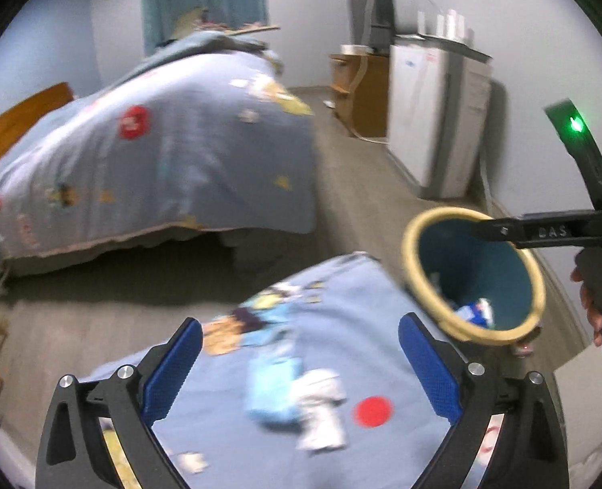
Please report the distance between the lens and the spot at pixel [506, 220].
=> 14.1 centimetres
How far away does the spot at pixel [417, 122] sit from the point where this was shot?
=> 74.5 centimetres
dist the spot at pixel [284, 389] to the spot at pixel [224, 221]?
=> 35.3 centimetres
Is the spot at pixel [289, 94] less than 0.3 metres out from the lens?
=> no
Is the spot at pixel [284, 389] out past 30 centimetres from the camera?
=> no
